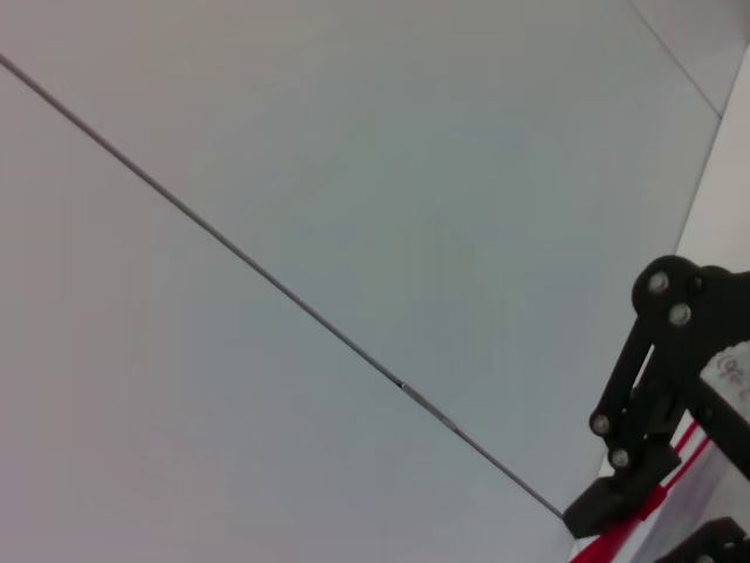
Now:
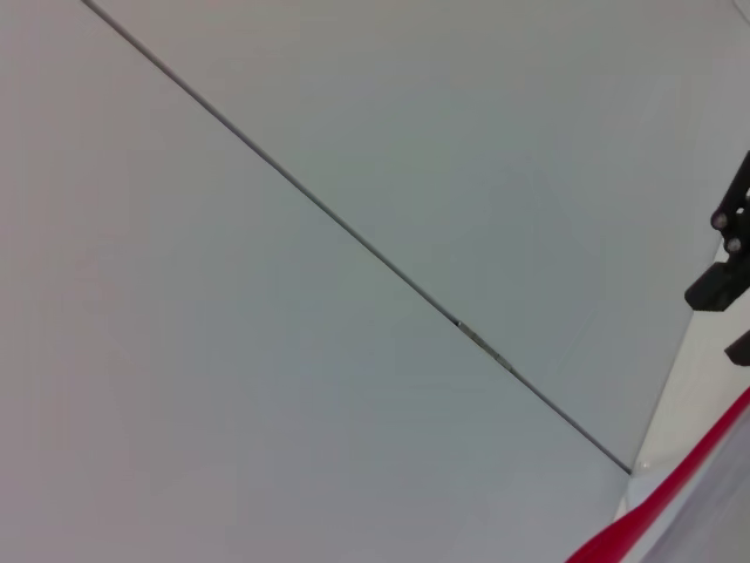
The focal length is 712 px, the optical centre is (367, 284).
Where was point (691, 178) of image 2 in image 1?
[632, 230]
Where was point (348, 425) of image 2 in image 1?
[287, 496]
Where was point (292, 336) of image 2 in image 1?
[227, 405]
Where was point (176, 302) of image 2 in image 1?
[102, 375]
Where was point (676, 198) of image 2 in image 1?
[617, 250]
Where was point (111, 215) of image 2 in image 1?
[33, 287]
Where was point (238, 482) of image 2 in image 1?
out of view
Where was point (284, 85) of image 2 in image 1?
[219, 148]
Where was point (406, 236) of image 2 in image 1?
[346, 297]
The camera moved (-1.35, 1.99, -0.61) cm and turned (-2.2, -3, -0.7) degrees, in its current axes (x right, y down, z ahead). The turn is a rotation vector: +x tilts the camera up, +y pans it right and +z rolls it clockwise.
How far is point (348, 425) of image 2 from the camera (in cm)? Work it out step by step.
Match in image 1: (287, 496)
Lens distortion: small
Corrected for the turn = (287, 496) rotated by (2.2, 3, 0.7) degrees = (323, 465)
Shift in y = 465 - 425 = 40 px
Pixels from centre = 465 - 284 = 181 px
Depth = (focal length × move down - pixels from centre × move ahead) / shift = (712 × 1.99 - 181 × (-0.61)) / 40 = (1416.88 - (-110.41)) / 40 = 1527.29 / 40 = 38.2 cm
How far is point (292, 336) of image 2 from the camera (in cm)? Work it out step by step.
Match in image 1: (227, 405)
Lens distortion: small
Corrected for the turn = (227, 405) rotated by (2.2, 3, 0.7) degrees = (265, 375)
Shift in y = 375 - 336 = 39 px
Pixels from centre = 375 - 284 = 91 px
Depth = (focal length × move down - pixels from centre × move ahead) / shift = (712 × 1.99 - 91 × (-0.61)) / 39 = (1416.88 - (-55.51)) / 39 = 1472.39 / 39 = 37.8 cm
